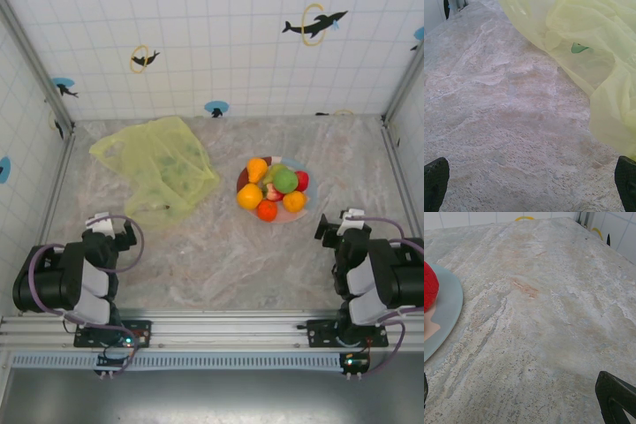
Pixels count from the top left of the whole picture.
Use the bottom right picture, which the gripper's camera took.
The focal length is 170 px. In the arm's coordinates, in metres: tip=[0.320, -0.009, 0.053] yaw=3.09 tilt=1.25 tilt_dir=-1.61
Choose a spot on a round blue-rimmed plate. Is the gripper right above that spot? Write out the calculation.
Round blue-rimmed plate: pixel (448, 307)
Where the gripper would land: (514, 410)
Offset right in the image ≈ -0.076 m
Offset up in the image ≈ 0.113 m
Image right, in the arm's axes = (cos(yaw), sin(yaw)) = (cos(3.09), sin(3.09)) = (-0.999, 0.052)
Image up, in the arm's axes = (-sin(yaw), cos(yaw)) = (-0.052, -0.999)
Move = offset right × image right + offset up × image up = -0.076 × (-0.999, 0.052) + 0.113 × (-0.052, -0.999) = (0.070, -0.117) m
Goal = tip + move = (0.320, -0.009) + (0.070, -0.117) = (0.390, -0.126) m
Length of the move = √(0.070² + (-0.117)²) = 0.136 m
Lined up (within 0.02 m)? 0.136 ≥ 0.02, so no
